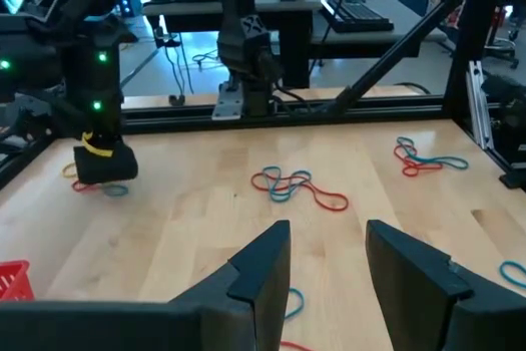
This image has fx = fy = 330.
Should the end effector go left or right so it's aligned with the red basket at pixel (1,277)? Answer in a sentence. To reach the red basket at pixel (1,277), the hand has to go left.
how far forward along the gripper's pointing direction is the red basket at pixel (1,277) relative to the finger tips
Answer in a sentence. Moving straight along its axis, the tool tip reaches the level of the red basket at pixel (1,277) after 0.137m.
